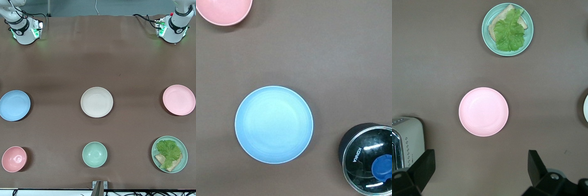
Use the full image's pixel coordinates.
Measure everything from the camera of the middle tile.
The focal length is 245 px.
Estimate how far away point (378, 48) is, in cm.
62.2
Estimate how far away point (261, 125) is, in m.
0.646
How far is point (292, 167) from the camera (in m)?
0.666
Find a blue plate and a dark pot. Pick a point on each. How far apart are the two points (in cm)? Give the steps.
Blue plate: pixel (274, 124), depth ≈ 64.7 cm
Dark pot: pixel (348, 137), depth ≈ 60.0 cm
Difference across the image ≈ 19.0 cm
Depth difference = 64.7 - 60.0 = 4.7 cm
Straight-line distance = √(difference across the image² + depth difference²) = √(19.0² + 4.7²) = 19.6 cm
